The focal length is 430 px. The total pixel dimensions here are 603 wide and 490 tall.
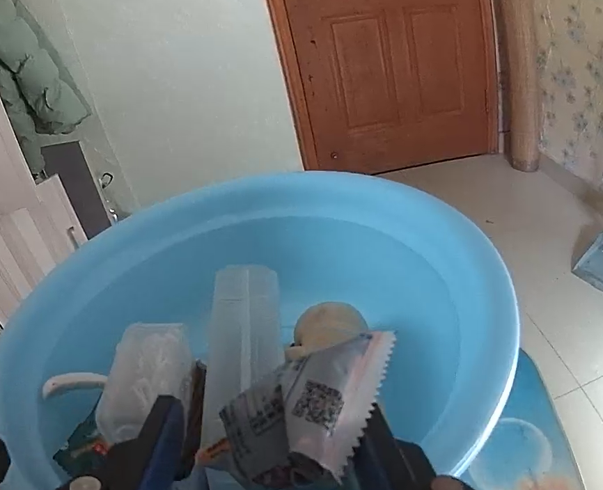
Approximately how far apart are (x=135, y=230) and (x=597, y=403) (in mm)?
948

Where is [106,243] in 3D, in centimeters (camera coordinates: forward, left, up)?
(25.8, 12.6, 0.3)

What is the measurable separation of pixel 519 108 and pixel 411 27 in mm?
529

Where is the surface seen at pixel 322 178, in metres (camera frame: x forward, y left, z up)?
(0.276, -0.014, 0.043)

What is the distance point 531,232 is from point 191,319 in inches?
50.59

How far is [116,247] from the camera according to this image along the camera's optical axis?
0.26 meters

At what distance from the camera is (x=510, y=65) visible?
1.45 metres

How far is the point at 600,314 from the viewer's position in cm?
92.0

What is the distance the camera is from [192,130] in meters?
1.51

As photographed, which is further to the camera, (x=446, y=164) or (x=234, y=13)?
(x=446, y=164)

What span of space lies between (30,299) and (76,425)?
81 millimetres

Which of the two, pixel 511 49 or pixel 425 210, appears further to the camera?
pixel 511 49

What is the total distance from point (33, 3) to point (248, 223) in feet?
4.81

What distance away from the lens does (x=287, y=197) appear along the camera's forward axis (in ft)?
0.93

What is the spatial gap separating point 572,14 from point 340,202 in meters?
1.47

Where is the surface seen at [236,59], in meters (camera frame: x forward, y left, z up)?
(1.404, 0.216, 0.662)

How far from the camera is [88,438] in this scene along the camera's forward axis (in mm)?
162

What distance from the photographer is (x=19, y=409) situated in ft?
0.52

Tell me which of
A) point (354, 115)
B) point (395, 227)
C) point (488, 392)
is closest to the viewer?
point (488, 392)

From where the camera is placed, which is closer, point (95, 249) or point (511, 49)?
point (95, 249)

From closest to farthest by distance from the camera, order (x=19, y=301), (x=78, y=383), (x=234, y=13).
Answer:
(x=78, y=383)
(x=19, y=301)
(x=234, y=13)

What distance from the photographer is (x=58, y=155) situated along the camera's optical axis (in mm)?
1146

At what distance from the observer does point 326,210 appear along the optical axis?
27.4cm
